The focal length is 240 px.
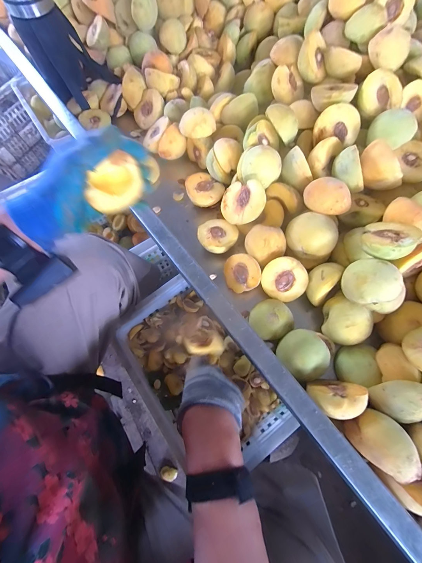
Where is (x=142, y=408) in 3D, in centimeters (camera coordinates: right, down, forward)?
(-19.0, 34.9, 67.1)

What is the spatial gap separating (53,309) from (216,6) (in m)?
0.747

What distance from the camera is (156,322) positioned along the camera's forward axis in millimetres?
539

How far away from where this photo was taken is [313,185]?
33.9 centimetres

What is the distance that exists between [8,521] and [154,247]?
0.476 m

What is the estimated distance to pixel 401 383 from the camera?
10.78 inches

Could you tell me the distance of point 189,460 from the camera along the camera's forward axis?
0.253 meters

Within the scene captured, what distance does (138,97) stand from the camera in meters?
0.473

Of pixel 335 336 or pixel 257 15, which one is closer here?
pixel 335 336

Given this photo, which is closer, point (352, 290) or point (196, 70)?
point (352, 290)

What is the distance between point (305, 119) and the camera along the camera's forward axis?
0.403 metres

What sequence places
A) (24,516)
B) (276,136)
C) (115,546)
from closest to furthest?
(24,516), (115,546), (276,136)

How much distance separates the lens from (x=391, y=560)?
0.518 m

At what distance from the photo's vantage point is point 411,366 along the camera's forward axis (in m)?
0.288

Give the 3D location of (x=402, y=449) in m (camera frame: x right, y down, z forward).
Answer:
(0.194, 0.170, 0.252)

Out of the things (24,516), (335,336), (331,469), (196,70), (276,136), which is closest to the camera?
(24,516)

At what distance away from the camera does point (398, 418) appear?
27.9 cm

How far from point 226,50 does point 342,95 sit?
1.015 ft

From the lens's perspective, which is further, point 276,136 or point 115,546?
point 276,136

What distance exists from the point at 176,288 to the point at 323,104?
16.33 inches

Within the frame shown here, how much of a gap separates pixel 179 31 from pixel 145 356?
716mm

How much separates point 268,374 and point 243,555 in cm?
15.0

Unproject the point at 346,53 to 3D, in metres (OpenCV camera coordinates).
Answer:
(0.213, -0.359, 0.378)
